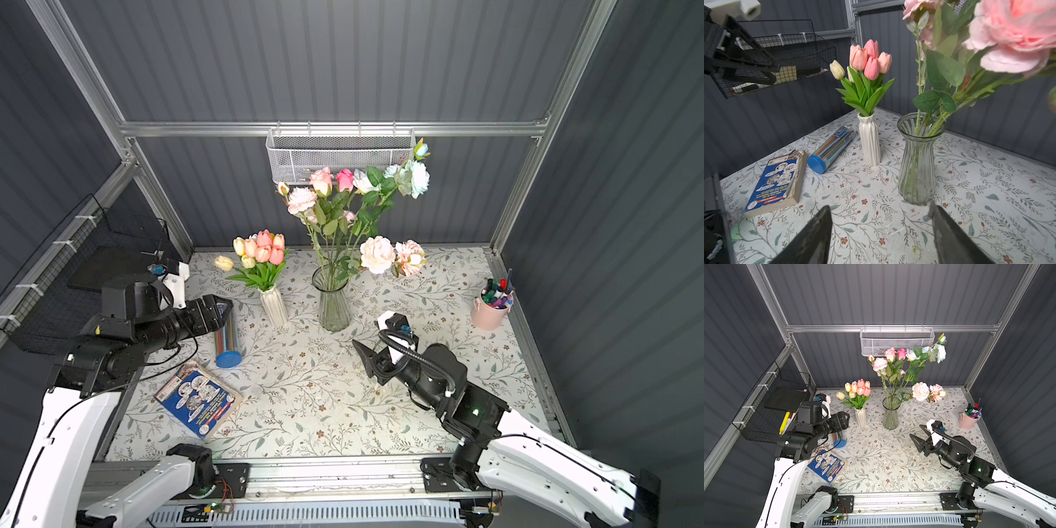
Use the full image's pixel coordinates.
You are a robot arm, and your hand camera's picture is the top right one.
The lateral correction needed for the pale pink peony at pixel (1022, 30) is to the right.
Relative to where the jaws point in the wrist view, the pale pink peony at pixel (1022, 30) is 99 millimetres up.
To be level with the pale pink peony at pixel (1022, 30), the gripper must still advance 50 millimetres.
